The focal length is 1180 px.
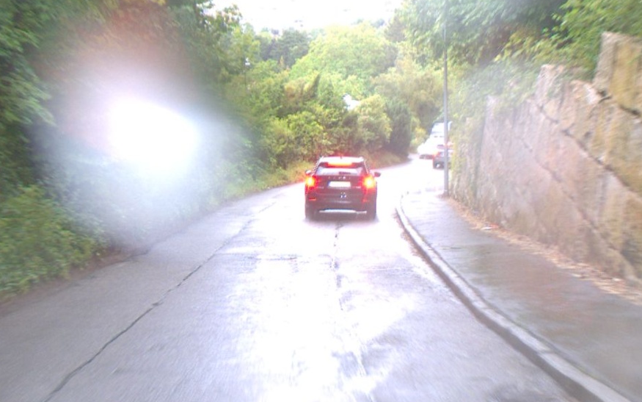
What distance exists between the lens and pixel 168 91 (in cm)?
2600

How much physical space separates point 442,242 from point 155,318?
320 inches

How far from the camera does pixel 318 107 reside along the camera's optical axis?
61668 millimetres

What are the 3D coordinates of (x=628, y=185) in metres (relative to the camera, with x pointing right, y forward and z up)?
(3.35, 12.93, 0.16)

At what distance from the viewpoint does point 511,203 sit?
70.3 ft

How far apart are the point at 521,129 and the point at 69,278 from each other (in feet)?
32.0

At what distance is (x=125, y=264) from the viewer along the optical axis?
16593 mm

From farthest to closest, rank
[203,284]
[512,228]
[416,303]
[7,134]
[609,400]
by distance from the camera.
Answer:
[512,228] > [7,134] > [203,284] > [416,303] > [609,400]

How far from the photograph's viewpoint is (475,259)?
16105 millimetres

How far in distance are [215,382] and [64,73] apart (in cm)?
1028

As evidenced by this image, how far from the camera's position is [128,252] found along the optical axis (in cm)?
1909

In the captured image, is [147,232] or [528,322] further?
[147,232]

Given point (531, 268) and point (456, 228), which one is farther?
point (456, 228)

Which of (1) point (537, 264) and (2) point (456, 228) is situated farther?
(2) point (456, 228)

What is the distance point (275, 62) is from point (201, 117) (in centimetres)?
2610

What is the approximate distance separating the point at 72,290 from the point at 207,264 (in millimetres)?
3944

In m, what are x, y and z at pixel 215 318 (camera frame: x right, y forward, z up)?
(-1.03, 11.49, -1.08)

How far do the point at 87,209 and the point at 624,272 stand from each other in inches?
328

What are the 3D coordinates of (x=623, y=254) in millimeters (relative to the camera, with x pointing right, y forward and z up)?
(3316, 13073, -561)

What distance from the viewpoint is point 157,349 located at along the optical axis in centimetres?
961

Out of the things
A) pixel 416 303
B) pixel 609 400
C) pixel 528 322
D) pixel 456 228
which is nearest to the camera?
pixel 609 400

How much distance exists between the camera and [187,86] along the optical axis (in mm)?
25716

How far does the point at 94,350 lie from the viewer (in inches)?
365
